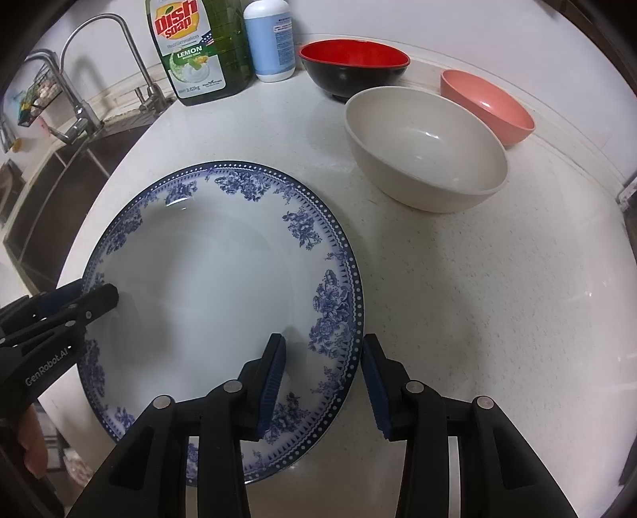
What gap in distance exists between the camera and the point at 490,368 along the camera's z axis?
0.389 ft

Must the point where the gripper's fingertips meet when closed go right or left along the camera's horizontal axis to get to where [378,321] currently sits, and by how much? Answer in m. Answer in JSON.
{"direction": "right", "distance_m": 0.030}

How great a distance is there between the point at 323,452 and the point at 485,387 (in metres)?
0.103

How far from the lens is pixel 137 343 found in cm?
12.1

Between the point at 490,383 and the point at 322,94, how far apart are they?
1.008ft

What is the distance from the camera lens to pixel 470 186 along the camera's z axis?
0.505ft

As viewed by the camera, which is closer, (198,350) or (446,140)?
(198,350)

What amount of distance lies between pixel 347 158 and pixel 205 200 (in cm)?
11.2

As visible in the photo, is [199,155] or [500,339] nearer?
[500,339]

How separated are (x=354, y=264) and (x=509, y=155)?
0.242m

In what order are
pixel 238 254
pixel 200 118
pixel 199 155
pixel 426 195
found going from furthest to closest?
pixel 200 118 → pixel 199 155 → pixel 238 254 → pixel 426 195

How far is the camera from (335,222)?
128 millimetres

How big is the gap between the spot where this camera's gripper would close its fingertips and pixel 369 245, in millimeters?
65

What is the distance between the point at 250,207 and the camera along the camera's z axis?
144 mm

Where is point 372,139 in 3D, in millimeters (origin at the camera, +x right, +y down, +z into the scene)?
(39, -103, 166)

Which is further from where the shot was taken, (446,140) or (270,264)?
(446,140)

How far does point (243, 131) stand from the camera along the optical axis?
0.651ft

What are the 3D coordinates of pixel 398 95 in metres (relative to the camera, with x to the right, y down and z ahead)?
(0.061, -0.142, 0.150)

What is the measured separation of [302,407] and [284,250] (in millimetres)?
83

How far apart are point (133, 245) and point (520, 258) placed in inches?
11.42

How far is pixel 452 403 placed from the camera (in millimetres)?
68

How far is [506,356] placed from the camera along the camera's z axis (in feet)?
0.394

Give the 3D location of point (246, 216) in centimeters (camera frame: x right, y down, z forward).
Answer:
(-4.7, -3.6, 14.5)

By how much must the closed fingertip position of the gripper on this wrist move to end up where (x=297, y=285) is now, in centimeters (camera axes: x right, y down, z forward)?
(-1.4, -3.0, 0.0)

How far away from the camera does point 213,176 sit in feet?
0.482

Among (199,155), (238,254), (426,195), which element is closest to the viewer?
(426,195)

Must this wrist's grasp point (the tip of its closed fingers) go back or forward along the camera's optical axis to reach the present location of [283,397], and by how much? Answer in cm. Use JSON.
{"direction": "back", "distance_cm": 2.4}
